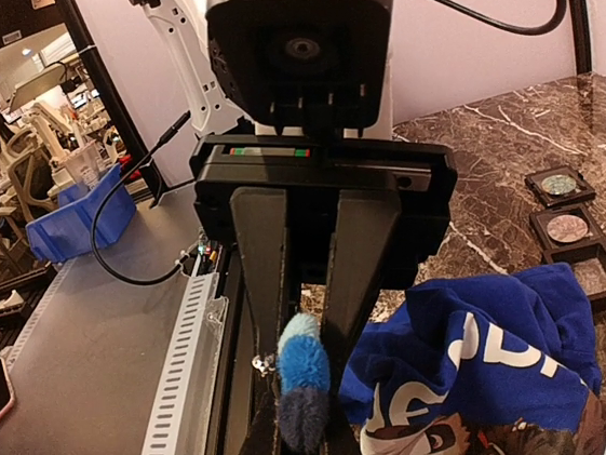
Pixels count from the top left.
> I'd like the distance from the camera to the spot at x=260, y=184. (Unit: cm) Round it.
12 cm
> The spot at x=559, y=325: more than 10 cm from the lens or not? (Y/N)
Y
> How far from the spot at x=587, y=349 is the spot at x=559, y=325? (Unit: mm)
31 mm
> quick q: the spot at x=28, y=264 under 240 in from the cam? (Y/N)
Y
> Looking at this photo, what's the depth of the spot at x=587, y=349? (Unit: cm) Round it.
20 cm
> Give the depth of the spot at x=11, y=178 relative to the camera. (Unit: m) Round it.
2.09 m
